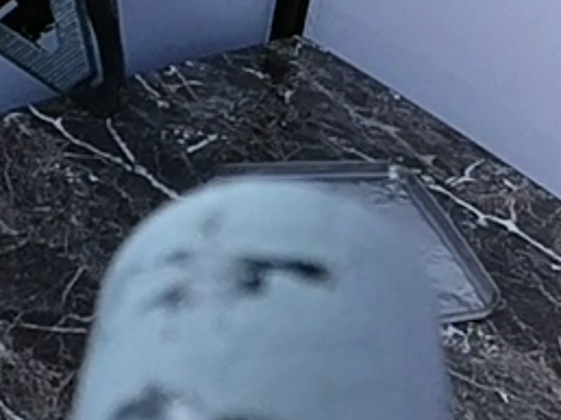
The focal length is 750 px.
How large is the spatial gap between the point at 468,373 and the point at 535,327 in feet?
0.276

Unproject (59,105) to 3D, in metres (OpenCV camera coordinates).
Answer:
(-0.199, -0.095, 0.651)

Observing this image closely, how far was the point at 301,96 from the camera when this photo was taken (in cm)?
74.1

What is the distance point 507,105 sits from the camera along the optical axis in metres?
0.723

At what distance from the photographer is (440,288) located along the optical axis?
541 mm

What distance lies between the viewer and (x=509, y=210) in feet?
2.122

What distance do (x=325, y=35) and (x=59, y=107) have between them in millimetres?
360

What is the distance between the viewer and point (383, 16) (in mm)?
805

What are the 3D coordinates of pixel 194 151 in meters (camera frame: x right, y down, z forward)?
(-0.073, -0.050, 0.627)

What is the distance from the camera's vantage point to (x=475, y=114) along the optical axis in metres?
0.756

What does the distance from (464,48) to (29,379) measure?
0.543 metres

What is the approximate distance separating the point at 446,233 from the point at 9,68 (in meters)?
0.424

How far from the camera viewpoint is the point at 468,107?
0.759 m

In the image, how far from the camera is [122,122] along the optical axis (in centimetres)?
64.6

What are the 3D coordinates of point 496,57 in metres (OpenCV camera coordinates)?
(0.217, -0.153, 0.716)

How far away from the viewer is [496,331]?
516mm
